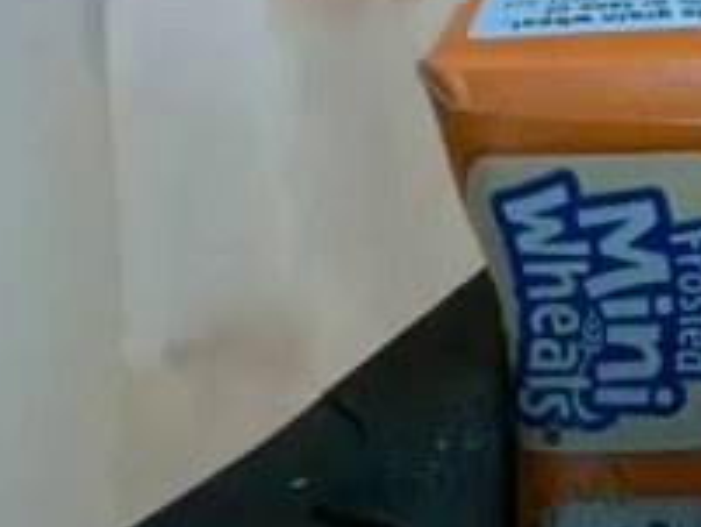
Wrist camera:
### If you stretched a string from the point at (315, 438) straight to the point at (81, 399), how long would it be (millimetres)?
224 millimetres

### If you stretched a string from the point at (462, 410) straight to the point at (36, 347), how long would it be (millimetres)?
233 millimetres

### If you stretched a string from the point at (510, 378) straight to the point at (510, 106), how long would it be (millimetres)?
20 millimetres

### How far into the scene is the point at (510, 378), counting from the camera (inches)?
3.3 inches

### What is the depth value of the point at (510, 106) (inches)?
3.0 inches

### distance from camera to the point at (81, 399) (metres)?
0.290 metres

